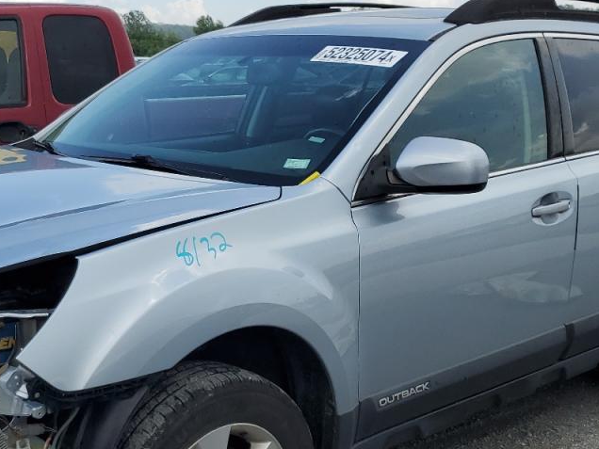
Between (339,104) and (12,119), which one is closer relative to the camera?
(339,104)

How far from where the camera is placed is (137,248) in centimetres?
247

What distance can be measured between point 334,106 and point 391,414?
1041 mm

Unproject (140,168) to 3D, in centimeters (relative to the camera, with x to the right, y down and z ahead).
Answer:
(-53, -19, 323)

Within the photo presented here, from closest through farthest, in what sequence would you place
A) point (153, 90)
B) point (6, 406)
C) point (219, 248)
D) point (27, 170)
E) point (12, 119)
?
point (6, 406)
point (219, 248)
point (27, 170)
point (153, 90)
point (12, 119)

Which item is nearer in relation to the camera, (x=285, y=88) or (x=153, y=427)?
(x=153, y=427)

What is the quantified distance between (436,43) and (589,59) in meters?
1.04

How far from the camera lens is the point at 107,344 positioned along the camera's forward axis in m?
2.31

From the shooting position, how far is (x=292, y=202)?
286 cm

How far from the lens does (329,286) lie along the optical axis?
2875 mm

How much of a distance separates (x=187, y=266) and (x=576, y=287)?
1.95 meters

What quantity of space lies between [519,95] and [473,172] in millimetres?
929

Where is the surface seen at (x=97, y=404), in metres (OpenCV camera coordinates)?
(-0.51, 0.45, 2.38)

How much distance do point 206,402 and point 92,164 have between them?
115cm

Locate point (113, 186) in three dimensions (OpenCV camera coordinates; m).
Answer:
(-0.56, -0.11, 2.90)

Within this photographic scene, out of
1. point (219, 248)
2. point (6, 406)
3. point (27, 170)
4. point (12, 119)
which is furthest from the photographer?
point (12, 119)

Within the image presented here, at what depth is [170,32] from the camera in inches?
2037

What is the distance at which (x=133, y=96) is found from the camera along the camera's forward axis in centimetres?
392

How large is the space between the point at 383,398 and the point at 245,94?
1247 millimetres

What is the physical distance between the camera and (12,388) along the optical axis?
7.28ft

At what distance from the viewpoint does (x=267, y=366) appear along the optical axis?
9.85 ft

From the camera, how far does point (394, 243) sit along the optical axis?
3087 millimetres

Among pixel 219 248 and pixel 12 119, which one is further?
pixel 12 119
